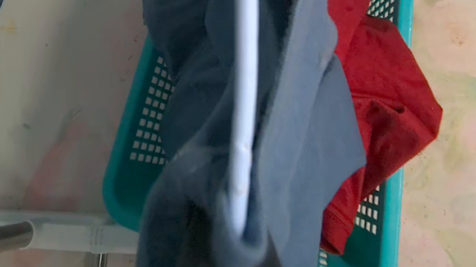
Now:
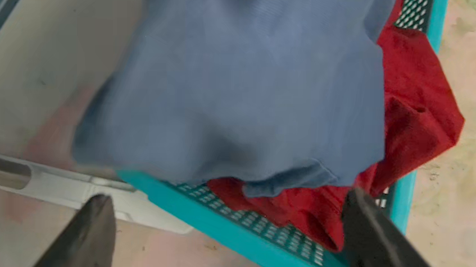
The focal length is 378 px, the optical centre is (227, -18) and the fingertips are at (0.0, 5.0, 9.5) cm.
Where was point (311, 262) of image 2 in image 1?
out of view
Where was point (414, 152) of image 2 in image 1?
[398, 150]
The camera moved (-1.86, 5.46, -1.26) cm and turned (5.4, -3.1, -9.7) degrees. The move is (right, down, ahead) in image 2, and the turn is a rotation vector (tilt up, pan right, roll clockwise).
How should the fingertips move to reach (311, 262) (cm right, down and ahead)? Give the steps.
In image 1: out of view, so can't triangulate
Depth ≈ 28.7 cm
Right of the camera ≈ 6.4 cm
Down from the camera ≈ 19.9 cm
Offset = (right, down, depth) - fingertips = (6.4, 19.9, 28.7) - (0.0, 5.0, 9.5) = (6.4, 14.9, 19.2) cm
Would the fingertips close on that exact spot? no
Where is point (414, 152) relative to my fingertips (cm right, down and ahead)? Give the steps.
In image 1: (398, 150)
Lens distortion: small
Corrected for the turn = (398, 150) rotated by (-5.4, 3.1, 9.7) degrees = (396, 231)
Shift in y = 231 - 152 = 79 px
Pixels from centre = 231 - (-18) = 249 px
Depth = (focal length · move down - pixels from centre · move ahead) / shift = (378 · 5.46 - 249 · (-1.26)) / 79 = (2063.88 - (-313.74)) / 79 = 2377.62 / 79 = 30.1 cm
Right of the camera ≈ 14.9 cm
Down from the camera ≈ 12.6 cm
Offset = (right, down, depth) - fingertips = (14.9, 12.6, 30.1) - (0.0, 5.0, 9.5) = (14.9, 7.6, 20.6) cm
Would the fingertips close on that exact spot? no
